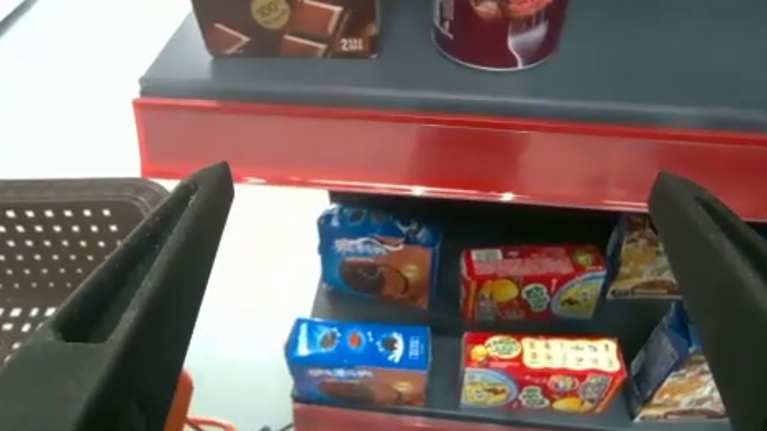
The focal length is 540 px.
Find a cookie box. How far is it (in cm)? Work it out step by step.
Location: (531, 372)
Opposite edges: (464, 370), (625, 376)
Span in the image = sqrt((625 - 464)**2 + (376 - 370)**2) = 161 px
Physical span ~ 15.1 cm
Distance from the camera = focal length * physical span / span in the image = 540 * 15.1 / 161 = 50.6 cm
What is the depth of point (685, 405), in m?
0.525
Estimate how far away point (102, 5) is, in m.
1.949
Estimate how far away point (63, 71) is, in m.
1.727
